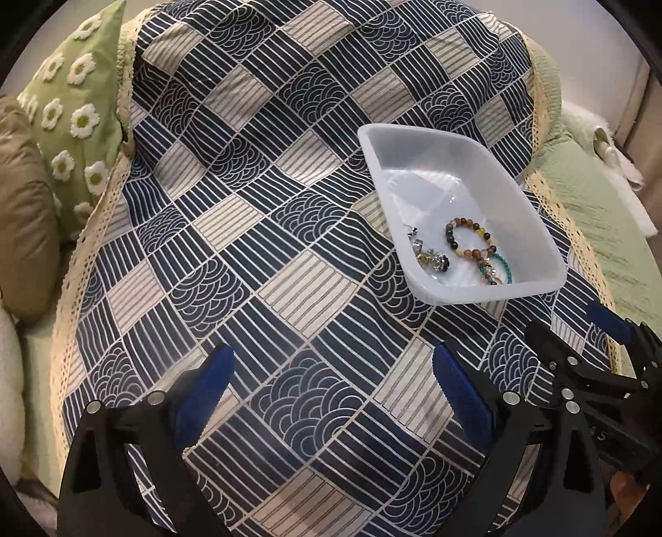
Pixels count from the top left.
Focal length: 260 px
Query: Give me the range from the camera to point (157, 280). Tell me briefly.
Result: Point (157, 280) appears at a camera distance of 24.1 centimeters.
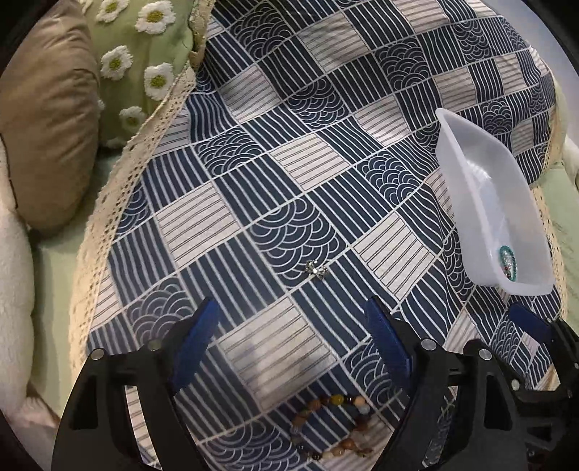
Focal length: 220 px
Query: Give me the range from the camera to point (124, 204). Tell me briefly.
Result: Point (124, 204) appears at a camera distance of 19.8 centimeters.
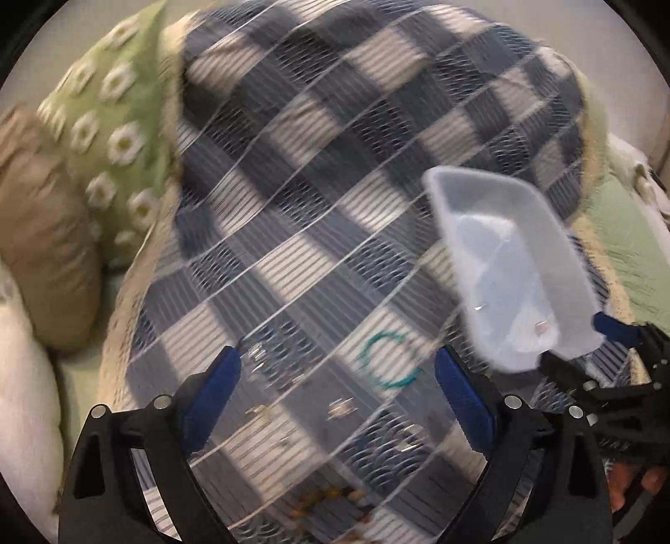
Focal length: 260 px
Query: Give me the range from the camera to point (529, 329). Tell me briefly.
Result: Point (529, 329) appears at a camera distance of 25.1 centimeters.
